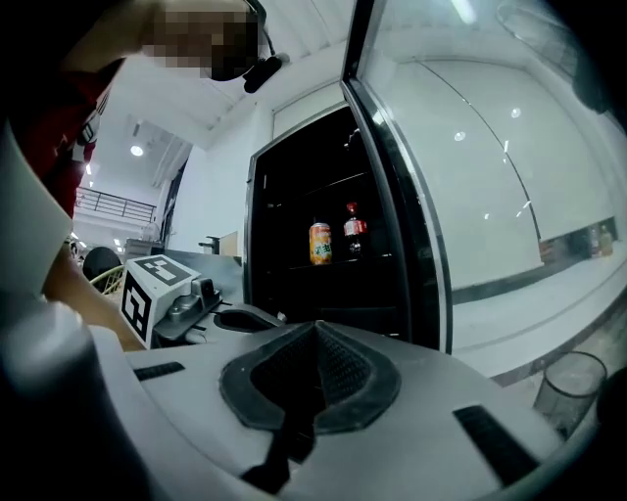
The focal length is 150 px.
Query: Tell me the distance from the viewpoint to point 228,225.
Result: 1.10 m
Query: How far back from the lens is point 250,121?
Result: 1.31 m
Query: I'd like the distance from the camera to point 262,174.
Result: 0.43 m
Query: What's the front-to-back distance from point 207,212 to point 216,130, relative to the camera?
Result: 0.30 m
